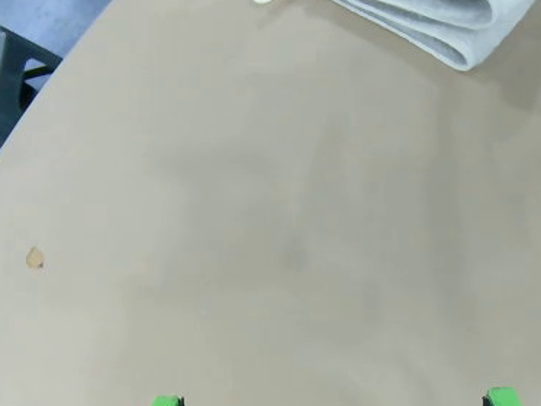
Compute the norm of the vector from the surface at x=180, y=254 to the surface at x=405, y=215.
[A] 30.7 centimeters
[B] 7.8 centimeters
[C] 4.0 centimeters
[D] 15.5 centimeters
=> [D]
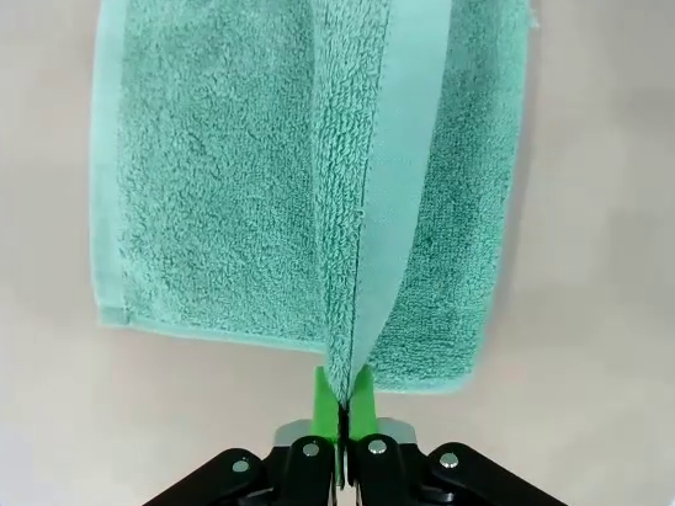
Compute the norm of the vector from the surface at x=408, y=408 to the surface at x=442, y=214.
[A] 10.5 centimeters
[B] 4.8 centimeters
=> [A]
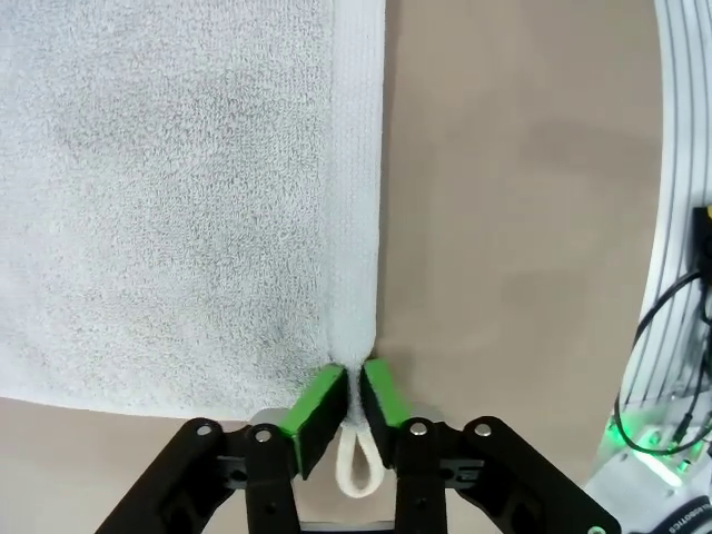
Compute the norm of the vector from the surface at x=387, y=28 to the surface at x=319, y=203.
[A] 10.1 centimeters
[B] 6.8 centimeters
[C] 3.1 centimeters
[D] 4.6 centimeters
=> [B]
